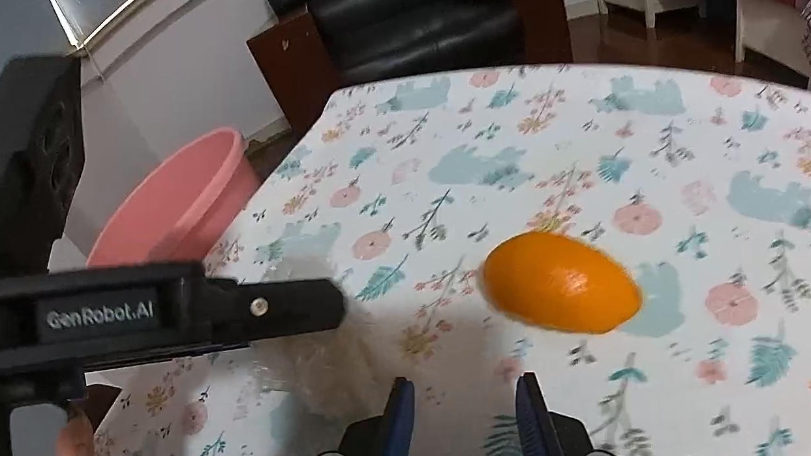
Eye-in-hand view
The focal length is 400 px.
Question: If a strip of tape covers one side edge of the picture far enough to hide the fruit at column 561, row 295 but not the pale wad, which edge is it on: right or left? Answer in JSON.
Answer: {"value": "right"}

Question: Does moving the pale wad a short way to the left in the image take it farther from the fruit at column 561, row 295? Answer in JSON.
Answer: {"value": "yes"}

Question: A curtain is lowered over the photo from its top edge. Which of the pale wad or the fruit at column 561, row 295 gets covered first? Answer in JSON.
Answer: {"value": "the fruit"}

